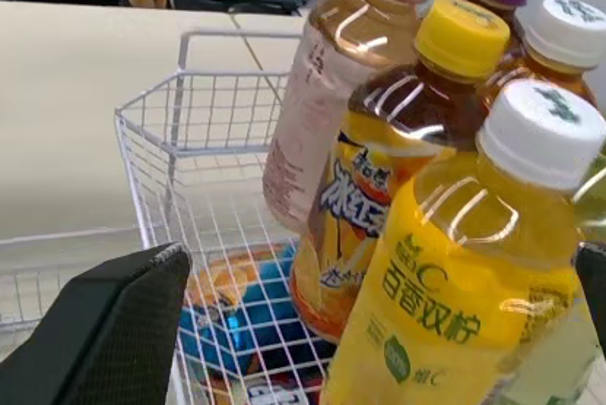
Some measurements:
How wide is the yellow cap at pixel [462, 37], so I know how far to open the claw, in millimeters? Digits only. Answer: 29
